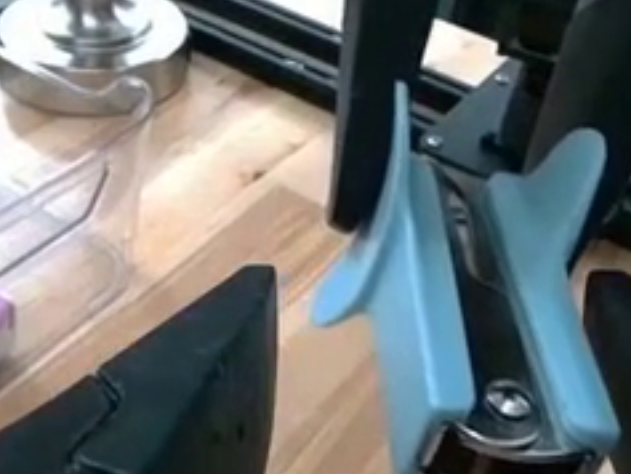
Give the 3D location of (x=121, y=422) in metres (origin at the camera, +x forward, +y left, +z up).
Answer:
(0.068, 0.015, -0.014)

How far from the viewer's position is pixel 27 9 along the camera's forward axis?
1.923ft

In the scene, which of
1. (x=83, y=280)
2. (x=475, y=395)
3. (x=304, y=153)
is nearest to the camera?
(x=475, y=395)

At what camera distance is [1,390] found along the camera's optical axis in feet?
1.313

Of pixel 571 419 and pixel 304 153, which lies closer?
pixel 571 419

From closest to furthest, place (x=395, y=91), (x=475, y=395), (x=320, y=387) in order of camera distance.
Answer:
1. (x=475, y=395)
2. (x=395, y=91)
3. (x=320, y=387)

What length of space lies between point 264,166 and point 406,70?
430 millimetres

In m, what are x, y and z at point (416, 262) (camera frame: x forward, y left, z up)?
(0.099, -0.012, -0.003)

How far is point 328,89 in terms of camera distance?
0.595m

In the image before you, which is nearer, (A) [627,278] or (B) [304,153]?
(A) [627,278]

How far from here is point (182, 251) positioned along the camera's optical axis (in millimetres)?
481

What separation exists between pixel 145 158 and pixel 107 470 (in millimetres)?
491

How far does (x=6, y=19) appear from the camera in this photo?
584 millimetres

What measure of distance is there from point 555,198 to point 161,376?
0.060m

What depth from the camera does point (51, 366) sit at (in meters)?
0.413

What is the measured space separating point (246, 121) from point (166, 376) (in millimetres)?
516

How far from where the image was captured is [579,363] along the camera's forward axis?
0.297 ft

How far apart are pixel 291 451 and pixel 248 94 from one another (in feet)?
0.961

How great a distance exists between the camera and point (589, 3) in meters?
0.142

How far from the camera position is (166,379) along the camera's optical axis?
0.075 metres

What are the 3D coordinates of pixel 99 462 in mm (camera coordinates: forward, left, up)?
(62, 15, -16)

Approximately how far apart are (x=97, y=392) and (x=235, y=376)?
14mm

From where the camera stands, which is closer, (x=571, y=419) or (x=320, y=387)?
(x=571, y=419)
